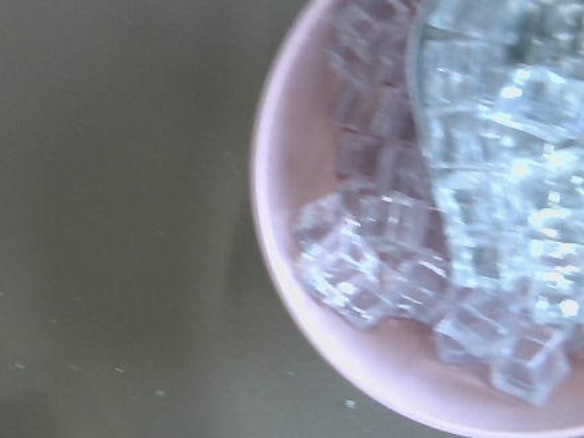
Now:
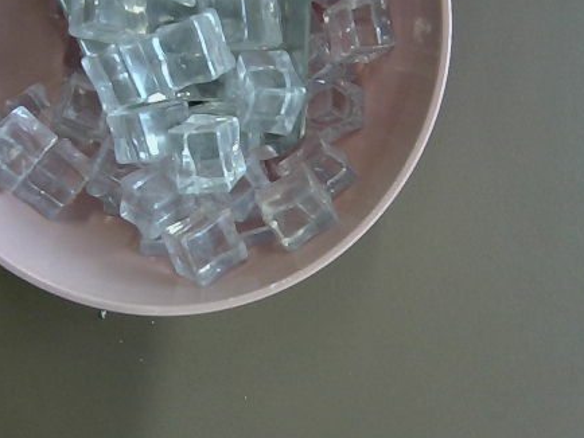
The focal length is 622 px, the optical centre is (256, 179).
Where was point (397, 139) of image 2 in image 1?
out of view
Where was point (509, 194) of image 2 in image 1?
out of view
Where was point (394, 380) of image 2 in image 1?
out of view
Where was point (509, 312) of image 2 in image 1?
out of view
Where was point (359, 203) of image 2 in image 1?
out of view
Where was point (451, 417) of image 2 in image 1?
out of view
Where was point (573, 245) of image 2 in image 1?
out of view
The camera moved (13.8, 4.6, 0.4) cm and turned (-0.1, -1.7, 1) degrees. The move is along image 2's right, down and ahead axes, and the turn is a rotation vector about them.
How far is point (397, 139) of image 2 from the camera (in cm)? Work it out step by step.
In image 1: out of view, so can't triangulate
Depth by eye ~ 23.4 cm
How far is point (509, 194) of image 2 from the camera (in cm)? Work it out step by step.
In image 1: out of view, so can't triangulate
Depth by eye ~ 31.2 cm
